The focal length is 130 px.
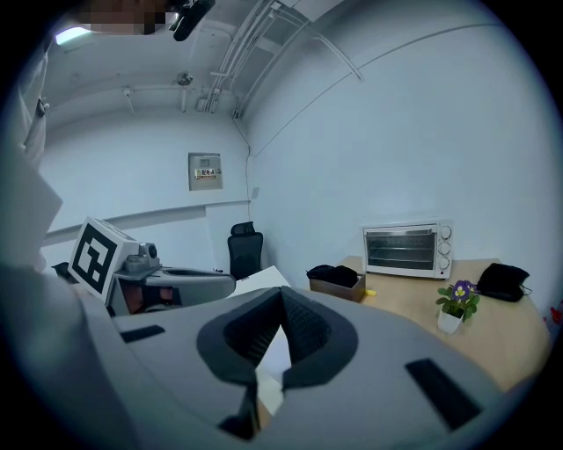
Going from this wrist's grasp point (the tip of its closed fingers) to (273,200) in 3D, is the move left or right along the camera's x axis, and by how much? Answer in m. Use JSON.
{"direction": "left", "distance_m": 0.080}

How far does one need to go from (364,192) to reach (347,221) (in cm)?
23.8

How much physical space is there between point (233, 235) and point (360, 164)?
5.075 ft

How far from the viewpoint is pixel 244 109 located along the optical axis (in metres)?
1.725

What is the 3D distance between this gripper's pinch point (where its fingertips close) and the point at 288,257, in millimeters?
1509

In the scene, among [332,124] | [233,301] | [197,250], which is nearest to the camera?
[233,301]

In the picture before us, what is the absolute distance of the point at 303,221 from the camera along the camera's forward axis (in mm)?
1296

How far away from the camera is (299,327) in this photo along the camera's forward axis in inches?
2.98

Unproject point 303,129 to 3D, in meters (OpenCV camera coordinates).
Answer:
(0.217, -0.880, 1.090)

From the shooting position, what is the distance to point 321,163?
1017 mm

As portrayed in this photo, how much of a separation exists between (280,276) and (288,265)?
1.044m

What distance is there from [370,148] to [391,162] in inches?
6.41

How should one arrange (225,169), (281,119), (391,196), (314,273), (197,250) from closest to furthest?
(314,273)
(391,196)
(281,119)
(197,250)
(225,169)

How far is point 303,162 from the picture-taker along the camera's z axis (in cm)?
116.9

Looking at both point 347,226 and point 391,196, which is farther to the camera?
point 347,226

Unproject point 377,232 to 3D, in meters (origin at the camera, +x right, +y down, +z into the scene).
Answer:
(0.450, 0.044, 0.529)

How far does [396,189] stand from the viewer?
626 millimetres

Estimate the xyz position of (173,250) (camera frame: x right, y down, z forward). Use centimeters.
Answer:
(-132.8, 35.1, 138.0)

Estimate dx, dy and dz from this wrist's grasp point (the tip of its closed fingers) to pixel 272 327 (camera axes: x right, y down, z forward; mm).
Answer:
(1, 29, -19)

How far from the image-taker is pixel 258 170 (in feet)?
6.003

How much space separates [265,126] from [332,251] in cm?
173.1

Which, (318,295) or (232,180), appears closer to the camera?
(318,295)

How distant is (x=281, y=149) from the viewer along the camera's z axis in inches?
53.94

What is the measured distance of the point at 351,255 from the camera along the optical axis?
930mm

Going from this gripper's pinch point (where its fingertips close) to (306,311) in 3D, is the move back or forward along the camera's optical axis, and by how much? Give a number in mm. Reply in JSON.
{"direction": "back", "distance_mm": 35}

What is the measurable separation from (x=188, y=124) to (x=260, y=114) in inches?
42.08

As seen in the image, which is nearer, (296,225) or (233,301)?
(233,301)
